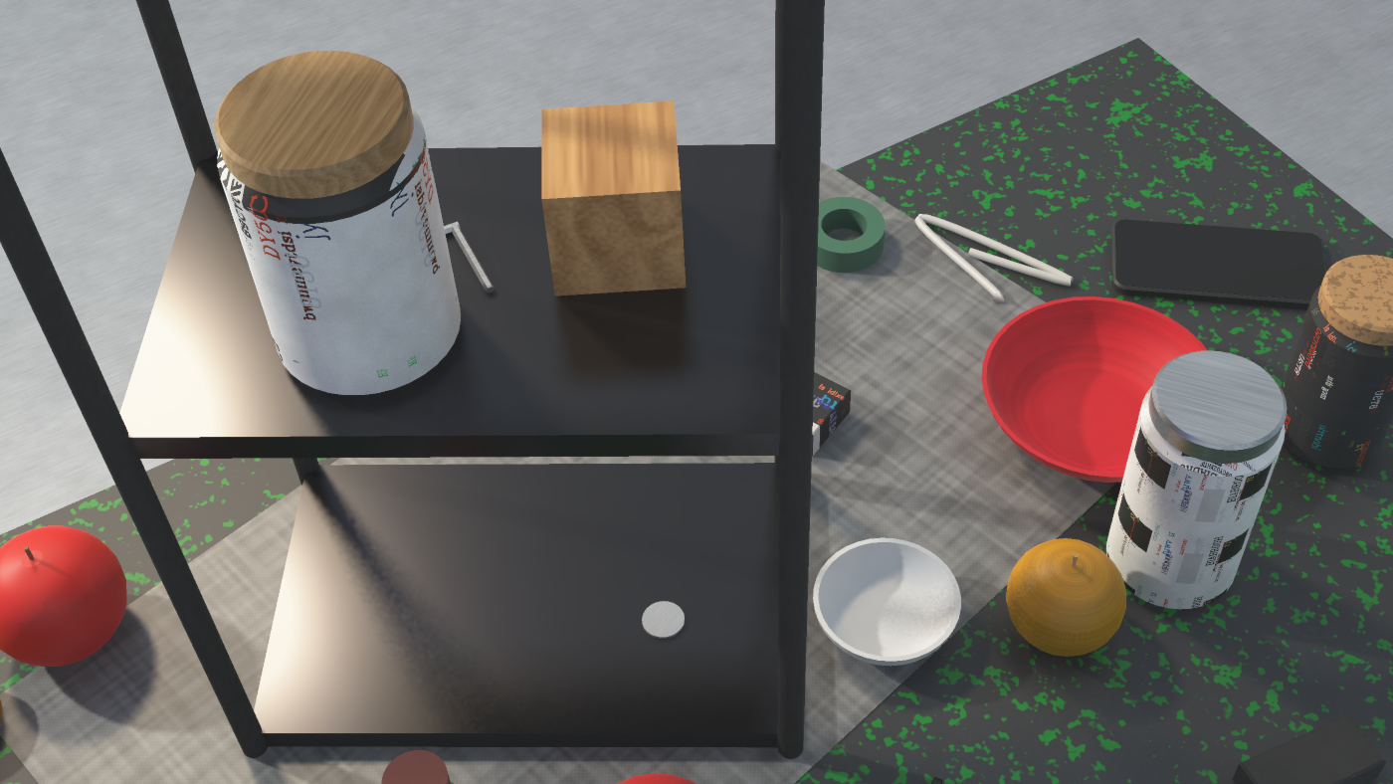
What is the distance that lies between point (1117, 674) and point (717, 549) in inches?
9.42

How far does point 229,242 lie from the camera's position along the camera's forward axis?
822 mm

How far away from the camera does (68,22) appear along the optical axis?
2.78 metres

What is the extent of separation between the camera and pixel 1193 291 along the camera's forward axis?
114.3 centimetres

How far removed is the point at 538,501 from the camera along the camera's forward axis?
1036 millimetres

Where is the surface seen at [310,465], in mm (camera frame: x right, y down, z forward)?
(-238, 45, 1053)

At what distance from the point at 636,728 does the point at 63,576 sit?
329 millimetres

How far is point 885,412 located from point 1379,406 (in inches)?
11.62

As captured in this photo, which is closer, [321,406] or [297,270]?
[297,270]

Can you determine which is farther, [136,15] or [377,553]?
[136,15]

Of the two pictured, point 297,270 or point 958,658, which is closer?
point 297,270

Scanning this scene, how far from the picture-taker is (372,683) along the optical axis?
3.139 ft

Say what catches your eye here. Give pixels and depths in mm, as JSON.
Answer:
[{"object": "phone", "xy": [1216, 263], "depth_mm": 1159}, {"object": "hex key", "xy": [470, 255], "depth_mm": 805}]

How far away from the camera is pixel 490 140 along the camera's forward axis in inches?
100.45

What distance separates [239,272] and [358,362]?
4.50 inches

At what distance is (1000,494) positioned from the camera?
1.05 metres

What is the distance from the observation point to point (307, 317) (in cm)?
71.2

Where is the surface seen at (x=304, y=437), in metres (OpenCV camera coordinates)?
(-0.170, 0.020, 0.741)
